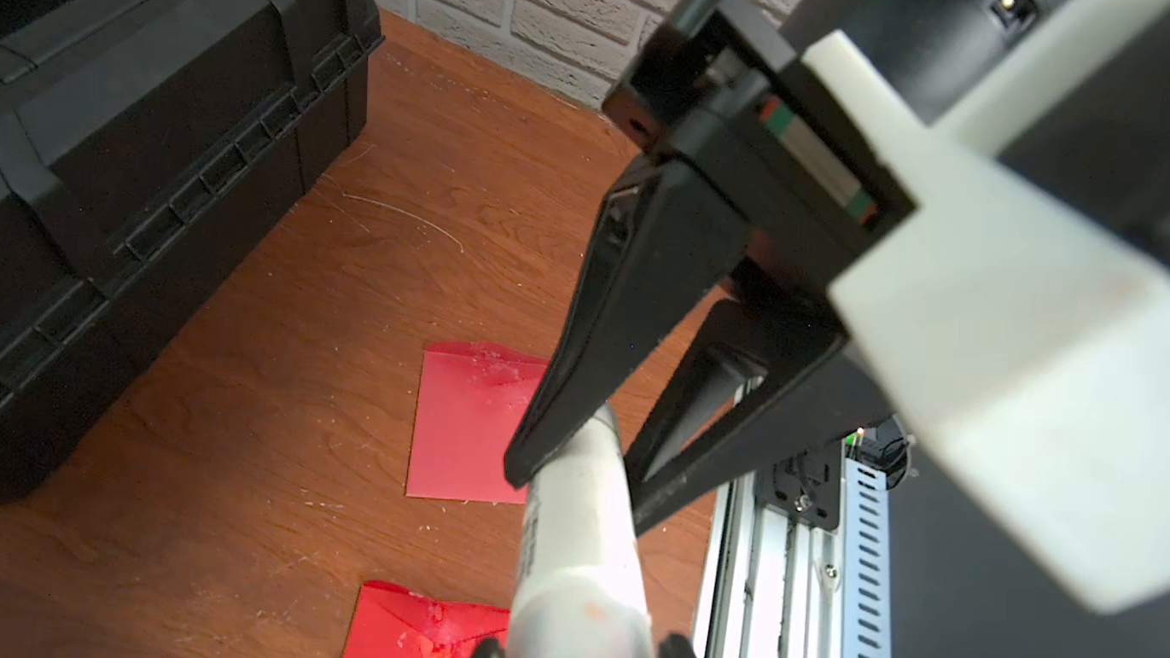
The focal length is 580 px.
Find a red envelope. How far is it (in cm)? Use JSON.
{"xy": [481, 379], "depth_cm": 45.4}
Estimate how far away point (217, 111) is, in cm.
35.6
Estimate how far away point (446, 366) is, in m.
0.45
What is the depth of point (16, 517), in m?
0.34
